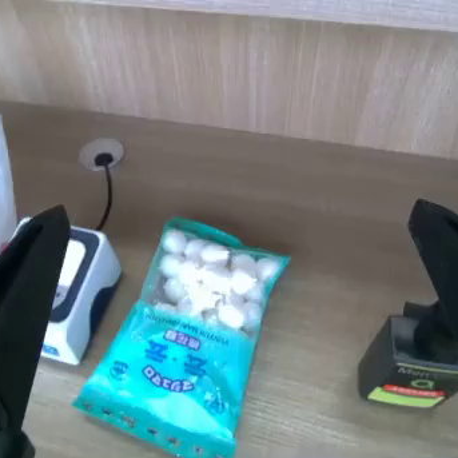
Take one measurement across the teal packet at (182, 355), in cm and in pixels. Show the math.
Actual size ≈ 20.8 cm
Endpoints: (149, 441), (230, 235)
Size in the image = √((230 - 149)² + (441 - 235)²) = 221 px
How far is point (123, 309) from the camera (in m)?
0.436
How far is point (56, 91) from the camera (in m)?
0.594
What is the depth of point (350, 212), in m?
0.509
